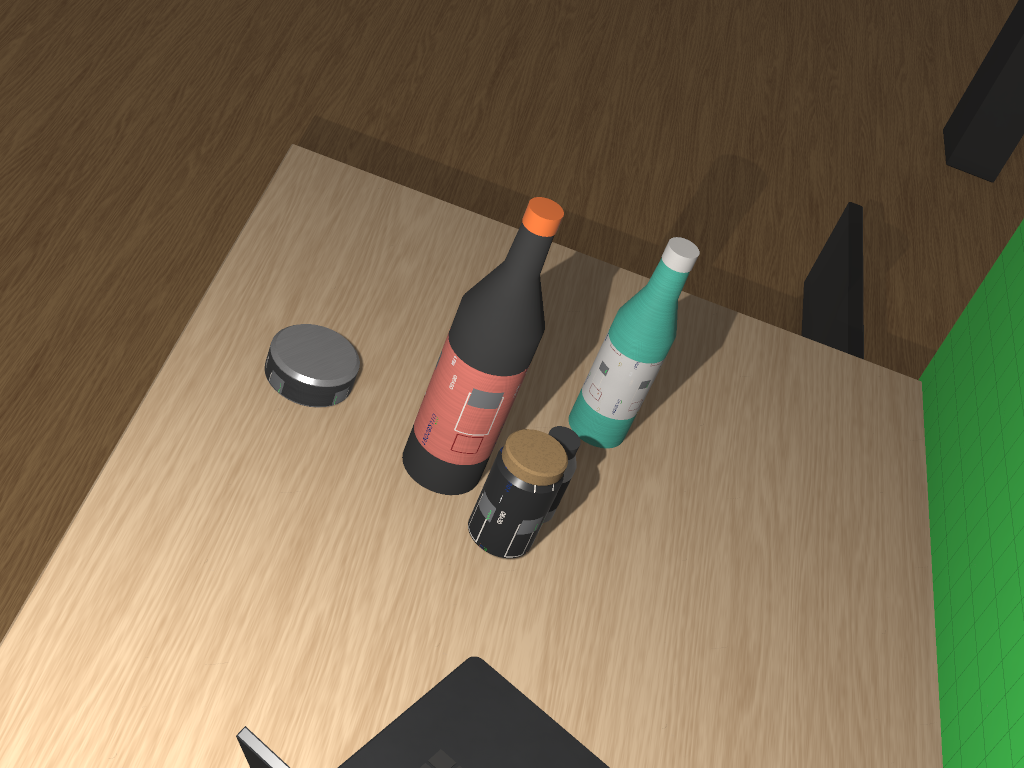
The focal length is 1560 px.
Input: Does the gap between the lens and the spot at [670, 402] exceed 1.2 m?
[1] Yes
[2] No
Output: 1
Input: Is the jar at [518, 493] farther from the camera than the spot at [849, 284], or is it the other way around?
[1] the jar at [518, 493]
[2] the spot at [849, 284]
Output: 2
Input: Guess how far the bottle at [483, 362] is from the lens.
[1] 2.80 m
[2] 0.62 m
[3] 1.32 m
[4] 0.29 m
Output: 3
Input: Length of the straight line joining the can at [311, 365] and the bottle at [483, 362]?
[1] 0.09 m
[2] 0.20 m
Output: 2
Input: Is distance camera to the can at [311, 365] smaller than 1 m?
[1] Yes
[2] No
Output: 2
